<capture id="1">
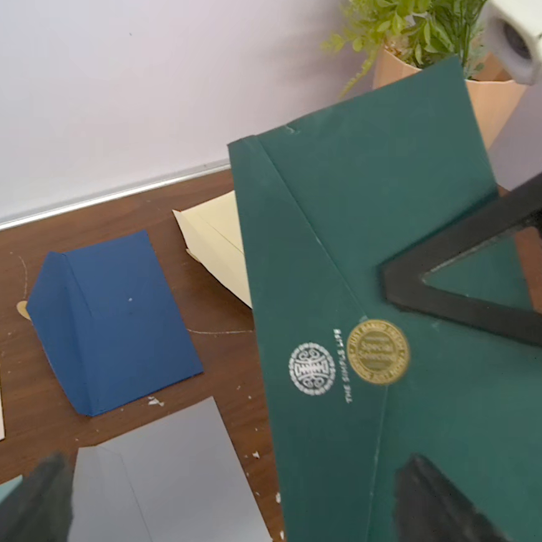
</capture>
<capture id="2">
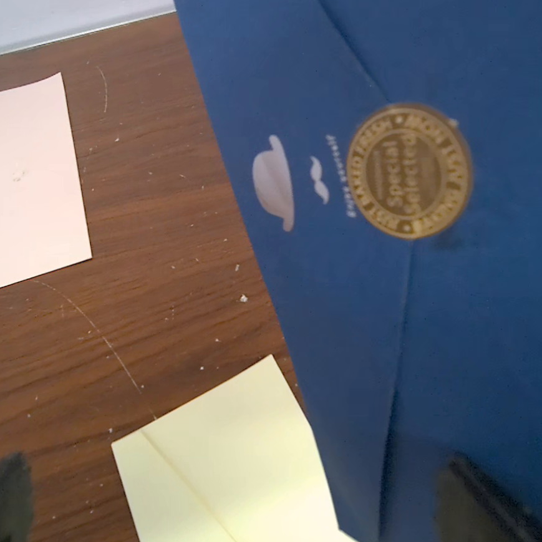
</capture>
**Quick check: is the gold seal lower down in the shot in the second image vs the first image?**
no

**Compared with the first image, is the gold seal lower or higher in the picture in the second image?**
higher

